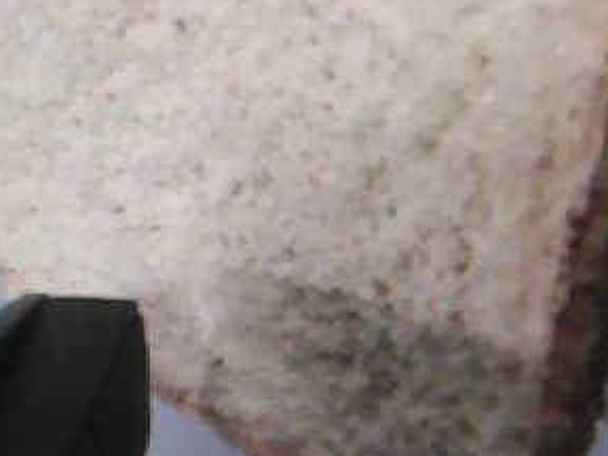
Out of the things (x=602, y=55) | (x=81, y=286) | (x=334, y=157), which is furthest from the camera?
(x=81, y=286)

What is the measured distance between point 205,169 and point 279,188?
12 mm

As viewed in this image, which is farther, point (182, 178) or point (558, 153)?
point (182, 178)

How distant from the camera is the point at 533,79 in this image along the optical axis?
0.310ft

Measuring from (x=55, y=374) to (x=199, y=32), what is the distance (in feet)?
0.144

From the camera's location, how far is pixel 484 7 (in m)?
0.097

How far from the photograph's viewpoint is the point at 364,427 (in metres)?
0.119

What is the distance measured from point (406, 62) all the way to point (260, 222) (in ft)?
0.097

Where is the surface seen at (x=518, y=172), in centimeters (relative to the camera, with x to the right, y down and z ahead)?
(2.1, -0.5, 9.8)

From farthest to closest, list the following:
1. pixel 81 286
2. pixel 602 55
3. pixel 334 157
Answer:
1. pixel 81 286
2. pixel 334 157
3. pixel 602 55

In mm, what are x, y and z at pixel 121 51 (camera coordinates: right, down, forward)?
(-23, -23, 133)

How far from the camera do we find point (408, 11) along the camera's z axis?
0.102 meters

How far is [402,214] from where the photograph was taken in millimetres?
109

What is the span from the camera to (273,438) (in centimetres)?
13.0

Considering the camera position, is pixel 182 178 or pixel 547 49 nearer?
pixel 547 49

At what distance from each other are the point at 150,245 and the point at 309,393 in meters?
0.030

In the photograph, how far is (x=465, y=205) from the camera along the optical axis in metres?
0.103

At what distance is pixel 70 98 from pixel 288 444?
0.055 metres

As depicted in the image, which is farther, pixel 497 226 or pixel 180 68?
pixel 180 68

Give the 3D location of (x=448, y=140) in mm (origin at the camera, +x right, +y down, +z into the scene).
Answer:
(14, -9, 103)

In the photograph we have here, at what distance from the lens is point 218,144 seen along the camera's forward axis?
0.125 metres

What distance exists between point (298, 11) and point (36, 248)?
64mm

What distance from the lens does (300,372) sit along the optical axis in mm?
124
